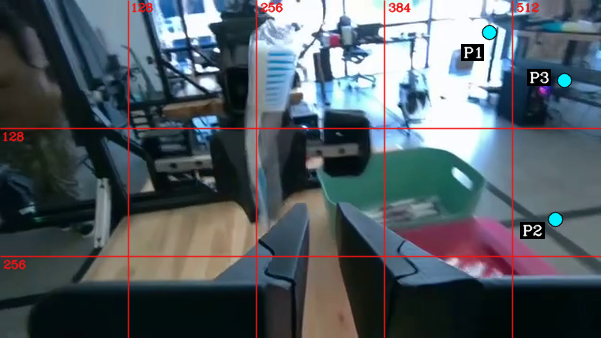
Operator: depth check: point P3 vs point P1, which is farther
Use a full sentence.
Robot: When point P3 and point P1 are compared by camera distance, the farther is point P1.
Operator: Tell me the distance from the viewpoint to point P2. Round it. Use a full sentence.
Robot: Point P2 is at a depth of 1.83 metres.
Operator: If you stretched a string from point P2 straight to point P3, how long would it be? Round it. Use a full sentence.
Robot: The direct distance between point P2 and point P3 works out to 1.88 metres.
